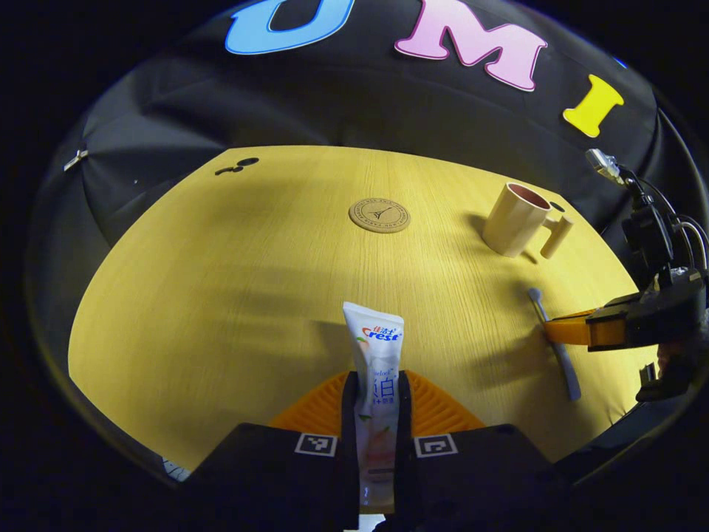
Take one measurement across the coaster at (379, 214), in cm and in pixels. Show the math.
True size ≈ 9.4 cm
Edge pixels: (349, 215), (410, 215)
Size in the image = 410 - 349 = 61 px
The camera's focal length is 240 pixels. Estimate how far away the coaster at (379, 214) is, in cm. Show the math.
Depth = focal length × true size / size in the image = 240 × 9.4 / 61 = 37.0 cm
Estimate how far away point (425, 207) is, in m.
0.390
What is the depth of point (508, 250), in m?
0.324
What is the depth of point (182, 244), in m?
0.238
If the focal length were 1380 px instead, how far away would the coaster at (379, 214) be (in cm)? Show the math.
Depth = focal length × true size / size in the image = 1380 × 9.4 / 61 = 212.7 cm
